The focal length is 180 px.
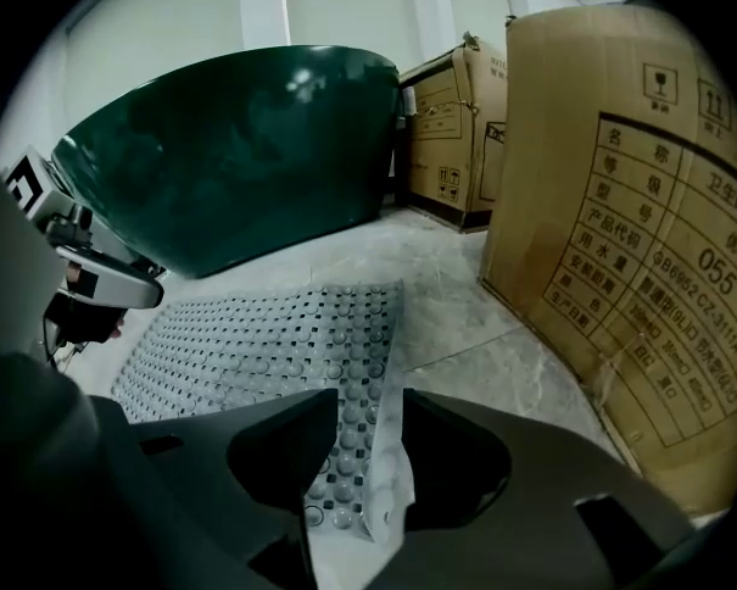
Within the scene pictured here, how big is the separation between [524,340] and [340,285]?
0.34 metres

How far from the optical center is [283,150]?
0.36 metres

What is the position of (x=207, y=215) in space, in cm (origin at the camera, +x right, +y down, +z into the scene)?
(-41.5, -21.1, 36.9)

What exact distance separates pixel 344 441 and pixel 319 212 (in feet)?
1.79

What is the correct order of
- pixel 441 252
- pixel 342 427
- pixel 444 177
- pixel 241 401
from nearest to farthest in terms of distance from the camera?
pixel 342 427 < pixel 241 401 < pixel 441 252 < pixel 444 177

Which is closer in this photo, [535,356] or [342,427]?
[342,427]

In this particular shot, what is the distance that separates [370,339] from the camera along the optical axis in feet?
0.85

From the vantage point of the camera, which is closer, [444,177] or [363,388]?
[363,388]

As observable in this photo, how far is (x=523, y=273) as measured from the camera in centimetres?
22.7

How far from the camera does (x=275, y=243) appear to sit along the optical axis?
0.52m

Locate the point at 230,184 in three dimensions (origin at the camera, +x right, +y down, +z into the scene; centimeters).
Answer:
(-33.5, -27.2, 35.2)

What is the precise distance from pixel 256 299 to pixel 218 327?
0.10m

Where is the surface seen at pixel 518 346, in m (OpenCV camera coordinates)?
(0.221, 0.075, 0.222)

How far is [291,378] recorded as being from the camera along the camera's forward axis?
8.70 inches

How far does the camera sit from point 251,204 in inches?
16.15

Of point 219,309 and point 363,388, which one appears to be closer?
point 363,388

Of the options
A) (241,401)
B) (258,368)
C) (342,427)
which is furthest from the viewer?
(258,368)

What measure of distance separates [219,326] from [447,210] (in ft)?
2.19

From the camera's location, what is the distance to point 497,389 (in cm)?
18.5

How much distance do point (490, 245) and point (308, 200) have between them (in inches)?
18.14

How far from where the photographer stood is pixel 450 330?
0.853ft

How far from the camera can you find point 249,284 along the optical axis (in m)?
0.41

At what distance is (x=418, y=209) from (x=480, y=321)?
0.55 meters
